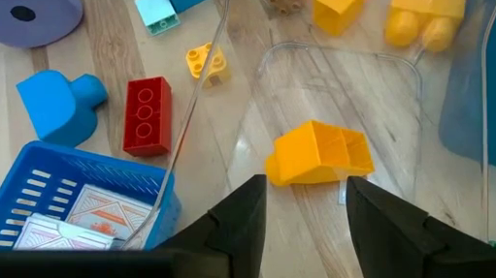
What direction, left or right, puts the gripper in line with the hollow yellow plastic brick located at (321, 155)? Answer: right
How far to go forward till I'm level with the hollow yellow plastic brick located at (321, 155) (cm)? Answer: 8.7
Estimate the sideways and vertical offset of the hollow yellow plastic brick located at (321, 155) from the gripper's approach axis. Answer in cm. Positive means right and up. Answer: [1.7, -2.6]
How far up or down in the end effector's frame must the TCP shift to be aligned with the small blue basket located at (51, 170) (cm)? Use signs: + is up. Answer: -5.0
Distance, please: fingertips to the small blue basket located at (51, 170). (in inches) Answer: 8.5
